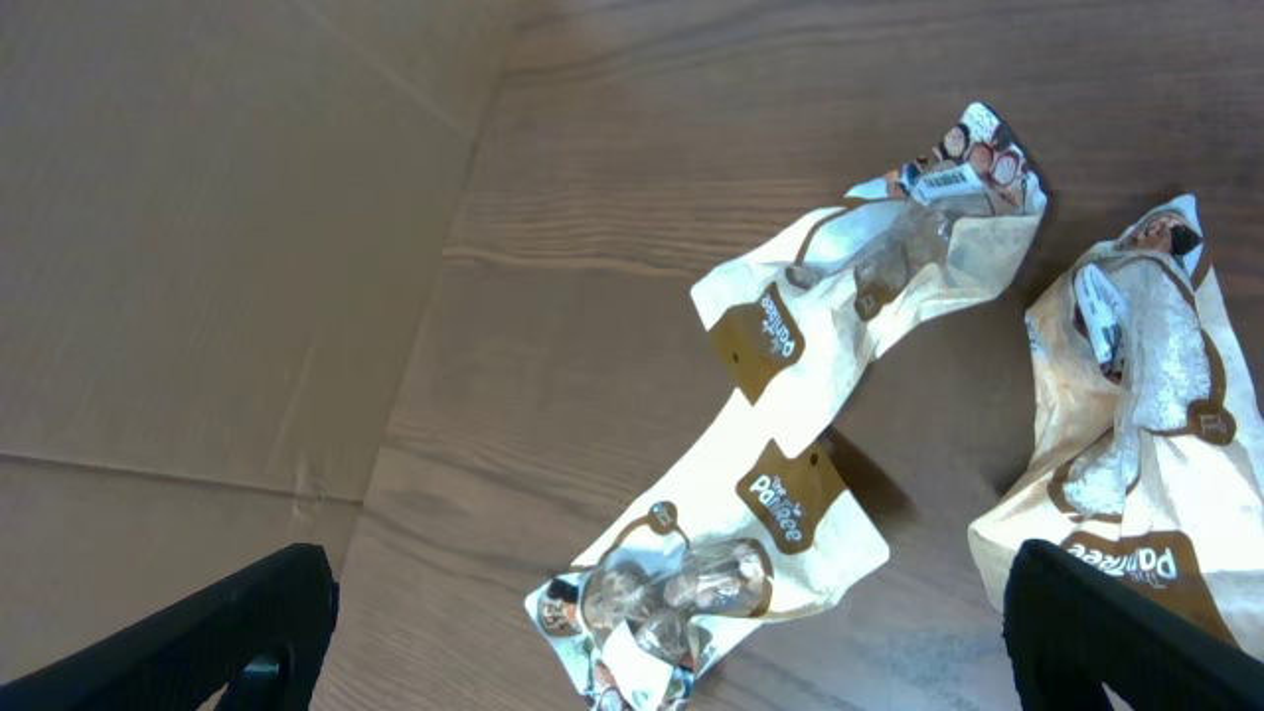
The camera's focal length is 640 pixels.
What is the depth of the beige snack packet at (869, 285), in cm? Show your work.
Actual span ≈ 21.0 cm
Edge pixels: (733, 376), (1036, 175)
Apparent span = √((1036 - 733)² + (376 - 175)²) = 364 px
Distance = focal length × actual span / apparent span = 640 × 21.0 / 364 = 36.9 cm
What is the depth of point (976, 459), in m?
0.361
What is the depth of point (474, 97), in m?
0.673
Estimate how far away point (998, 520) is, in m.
0.303
